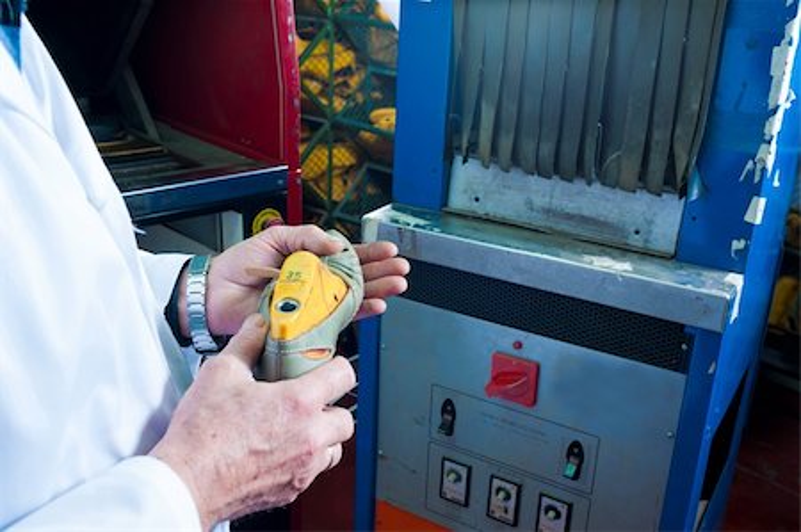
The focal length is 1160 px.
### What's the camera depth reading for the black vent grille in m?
1.47 m

